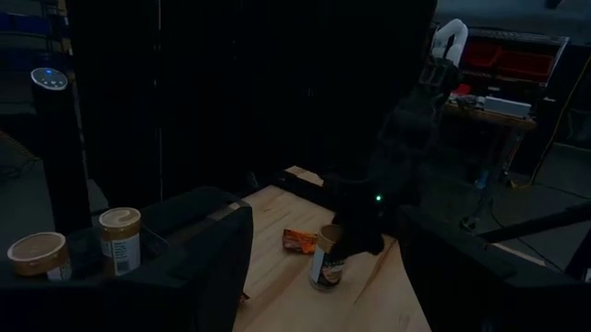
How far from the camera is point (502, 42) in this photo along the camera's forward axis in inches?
126.14

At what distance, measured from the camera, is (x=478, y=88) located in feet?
7.730

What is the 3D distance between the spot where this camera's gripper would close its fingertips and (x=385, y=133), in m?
0.388

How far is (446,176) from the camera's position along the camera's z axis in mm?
2711

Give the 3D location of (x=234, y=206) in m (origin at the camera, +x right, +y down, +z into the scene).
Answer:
(-0.160, 0.095, 0.752)

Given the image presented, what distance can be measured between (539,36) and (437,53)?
173.4cm

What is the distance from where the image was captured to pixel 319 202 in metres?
0.848

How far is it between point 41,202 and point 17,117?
1.481 meters

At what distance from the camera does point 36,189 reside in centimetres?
216.5

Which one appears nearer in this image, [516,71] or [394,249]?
[394,249]

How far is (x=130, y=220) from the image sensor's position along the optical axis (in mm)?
471

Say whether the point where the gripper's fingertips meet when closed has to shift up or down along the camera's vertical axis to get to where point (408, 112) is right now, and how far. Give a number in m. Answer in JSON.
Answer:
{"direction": "up", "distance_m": 0.108}

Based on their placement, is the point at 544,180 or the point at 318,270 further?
the point at 544,180

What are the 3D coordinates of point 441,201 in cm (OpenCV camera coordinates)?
(126.0, 28.9, 260.3)

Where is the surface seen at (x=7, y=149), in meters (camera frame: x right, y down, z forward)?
(-2.552, -0.164, 2.607)

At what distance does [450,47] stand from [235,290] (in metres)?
2.553

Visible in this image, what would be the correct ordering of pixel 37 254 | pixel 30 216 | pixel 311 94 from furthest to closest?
pixel 30 216 → pixel 311 94 → pixel 37 254

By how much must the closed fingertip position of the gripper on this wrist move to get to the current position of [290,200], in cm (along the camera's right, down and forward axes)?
(-3.1, 7.2, 74.0)

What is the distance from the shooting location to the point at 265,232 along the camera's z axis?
690mm

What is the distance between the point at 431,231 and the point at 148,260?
52.0 cm

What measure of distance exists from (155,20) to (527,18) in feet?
12.177

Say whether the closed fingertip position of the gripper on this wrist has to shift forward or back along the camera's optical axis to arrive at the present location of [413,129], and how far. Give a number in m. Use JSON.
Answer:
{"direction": "forward", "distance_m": 0.342}

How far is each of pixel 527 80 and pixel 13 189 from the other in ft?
15.467

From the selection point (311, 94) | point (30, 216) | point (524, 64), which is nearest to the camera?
point (311, 94)

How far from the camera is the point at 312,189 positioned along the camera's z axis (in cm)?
90.8

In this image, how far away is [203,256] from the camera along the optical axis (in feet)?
0.220

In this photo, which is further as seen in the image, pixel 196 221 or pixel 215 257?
pixel 196 221
